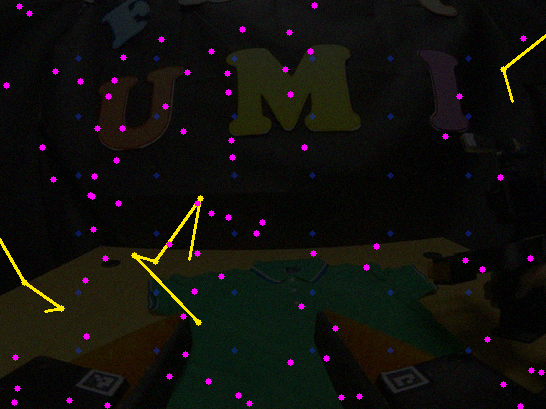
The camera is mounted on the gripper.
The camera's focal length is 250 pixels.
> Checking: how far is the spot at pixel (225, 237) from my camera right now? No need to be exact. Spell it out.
twenty-four inches
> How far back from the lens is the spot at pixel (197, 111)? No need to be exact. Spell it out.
twenty-two inches
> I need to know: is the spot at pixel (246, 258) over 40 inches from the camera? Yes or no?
no
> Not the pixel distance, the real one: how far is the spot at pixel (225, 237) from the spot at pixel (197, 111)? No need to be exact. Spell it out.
fifteen inches
